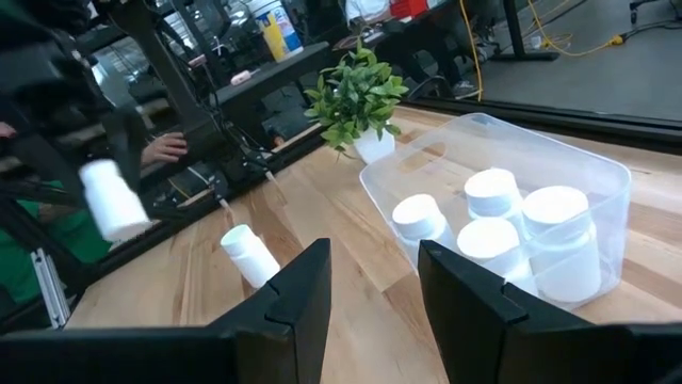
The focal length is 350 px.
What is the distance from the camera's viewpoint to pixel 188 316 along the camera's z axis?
43.0 centimetres

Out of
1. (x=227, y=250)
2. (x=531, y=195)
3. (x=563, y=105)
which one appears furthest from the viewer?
(x=563, y=105)

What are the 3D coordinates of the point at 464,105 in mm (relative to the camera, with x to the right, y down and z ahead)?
(190, -146, 566)

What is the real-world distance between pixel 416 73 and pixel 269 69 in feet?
6.884

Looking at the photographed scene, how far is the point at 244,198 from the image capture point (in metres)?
0.690

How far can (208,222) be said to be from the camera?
672 millimetres

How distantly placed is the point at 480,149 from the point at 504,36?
12.063 feet

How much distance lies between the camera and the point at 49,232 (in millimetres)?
642

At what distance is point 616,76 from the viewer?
2239 mm

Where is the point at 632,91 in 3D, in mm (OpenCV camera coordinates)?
(1682, -608, 2025)

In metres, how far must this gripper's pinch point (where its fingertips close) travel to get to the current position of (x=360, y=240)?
0.295

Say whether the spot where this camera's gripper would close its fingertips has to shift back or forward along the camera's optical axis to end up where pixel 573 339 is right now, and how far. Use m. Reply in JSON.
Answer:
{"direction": "back", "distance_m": 0.066}

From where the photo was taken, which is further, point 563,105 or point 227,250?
point 563,105

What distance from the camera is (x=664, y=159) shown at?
298mm

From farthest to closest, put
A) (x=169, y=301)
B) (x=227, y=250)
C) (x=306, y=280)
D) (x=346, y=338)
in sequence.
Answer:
(x=169, y=301) > (x=227, y=250) > (x=346, y=338) > (x=306, y=280)

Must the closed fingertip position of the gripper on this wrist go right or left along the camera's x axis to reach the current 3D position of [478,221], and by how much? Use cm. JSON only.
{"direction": "right", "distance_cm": 7.4}

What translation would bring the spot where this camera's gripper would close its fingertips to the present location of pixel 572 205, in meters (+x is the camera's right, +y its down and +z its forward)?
(0.119, -0.012, 0.088)

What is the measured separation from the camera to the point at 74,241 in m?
1.287

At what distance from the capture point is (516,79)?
2.905m

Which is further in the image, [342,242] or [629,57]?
[629,57]

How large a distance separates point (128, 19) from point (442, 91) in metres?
0.553

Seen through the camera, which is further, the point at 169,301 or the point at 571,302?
the point at 169,301

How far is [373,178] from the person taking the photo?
1.252ft

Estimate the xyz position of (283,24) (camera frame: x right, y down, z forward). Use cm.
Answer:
(-22.6, -59.8, 121.1)

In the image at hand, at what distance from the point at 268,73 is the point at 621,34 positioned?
114.15 inches

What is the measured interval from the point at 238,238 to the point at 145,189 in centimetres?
94.1

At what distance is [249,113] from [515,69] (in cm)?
275.9
